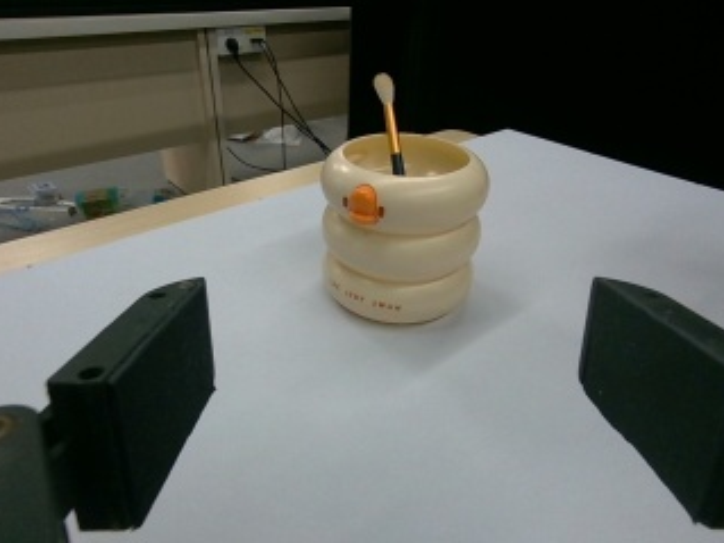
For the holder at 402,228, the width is 9.6 centimeters.
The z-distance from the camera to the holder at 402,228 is 27.4 centimeters.
